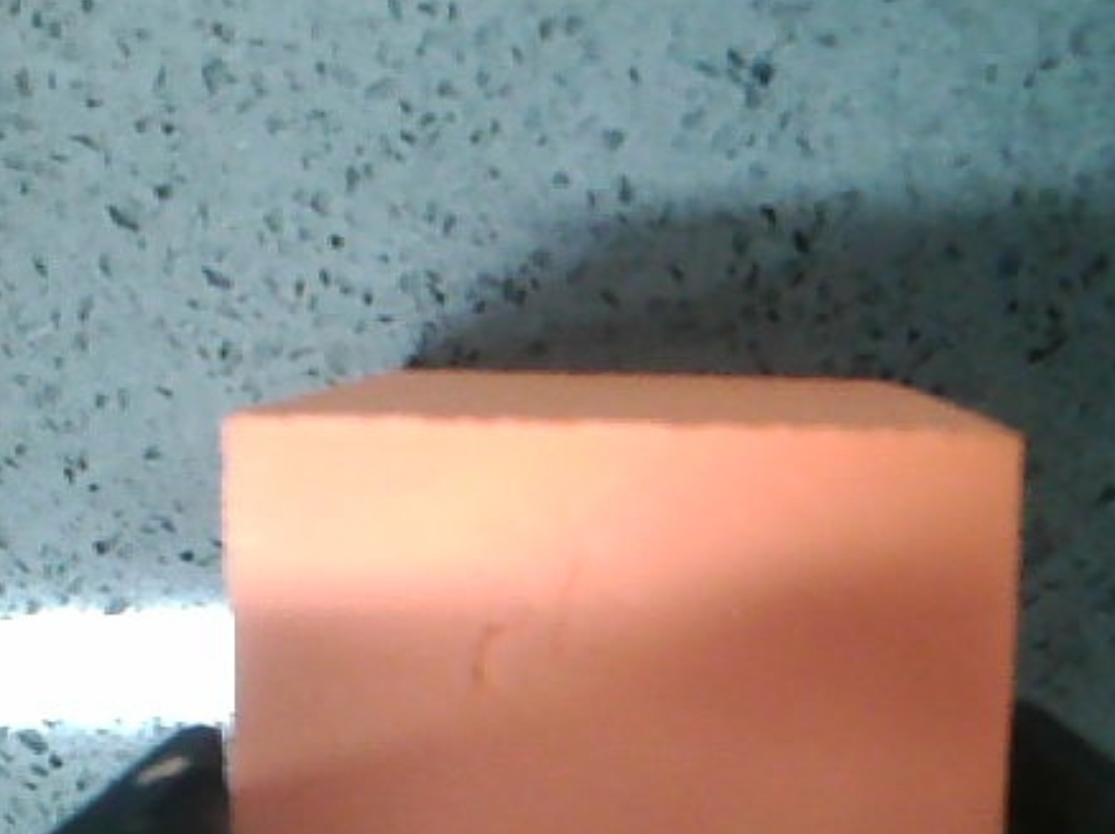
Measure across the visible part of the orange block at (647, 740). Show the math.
Real span: about 5.9 cm
Edges: (236, 740), (1006, 740)
Span in pixels = 1006 - 236 = 770 px
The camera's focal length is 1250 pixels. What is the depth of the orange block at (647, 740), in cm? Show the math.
Distance = focal length * real span / span in pixels = 1250 * 5.9 / 770 = 9.6 cm
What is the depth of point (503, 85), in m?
0.15
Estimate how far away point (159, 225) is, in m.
0.15
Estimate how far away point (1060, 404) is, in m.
0.15
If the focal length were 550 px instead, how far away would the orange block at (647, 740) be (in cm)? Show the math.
Distance = focal length * real span / span in pixels = 550 * 5.9 / 770 = 4.2 cm
